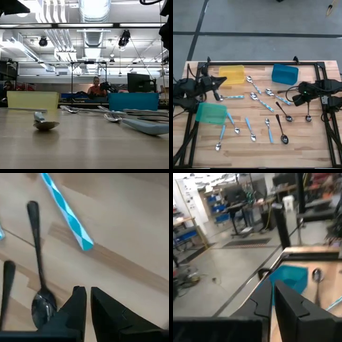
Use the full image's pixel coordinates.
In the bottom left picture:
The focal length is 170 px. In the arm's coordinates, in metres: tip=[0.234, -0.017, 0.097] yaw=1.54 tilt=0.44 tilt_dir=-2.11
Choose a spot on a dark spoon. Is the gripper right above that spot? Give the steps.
Dark spoon: pixel (39, 273)
Going straight down, the gripper lands at: (117, 270)
Error right in the image ≈ -0.104 m
Error up in the image ≈ -0.009 m
Image right, in the arm's axes = (cos(yaw), sin(yaw)) = (cos(1.54), sin(1.54)) = (0.031, 1.000)
Image up, in the arm's axes = (-sin(yaw), cos(yaw)) = (-1.000, 0.031)
Move = error right × image right + error up × image up = -0.104 × (0.031, 1.000) + (-0.009) × (-1.000, 0.031) = (0.006, -0.104) m
New position = tip + move = (0.234, -0.017) + (0.006, -0.104) = (0.240, -0.121) m
Length of the move = √(0.006² + (-0.104)²) = 0.104 m
Lined up (within 0.02 m)? 0.104 ≥ 0.02, so no
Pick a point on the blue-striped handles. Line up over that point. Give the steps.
Blue-striped handles: pixel (65, 210)
Going straight down, the gripper lands at: (117, 270)
Error right in the image ≈ -0.059 m
Error up in the image ≈ 0.069 m
Image right, in the arm's axes = (cos(yaw), sin(yaw)) = (cos(1.54), sin(1.54)) = (0.031, 1.000)
Image up, in the arm's axes = (-sin(yaw), cos(yaw)) = (-1.000, 0.031)
Move = error right × image right + error up × image up = -0.059 × (0.031, 1.000) + 0.069 × (-1.000, 0.031) = (-0.071, -0.057) m
New position = tip + move = (0.234, -0.017) + (-0.071, -0.057) = (0.163, -0.074) m
Length of the move = √((-0.071)² + (-0.057)²) = 0.091 m
Already lined up (within 0.02 m)? 0.091 ≥ 0.02, so no
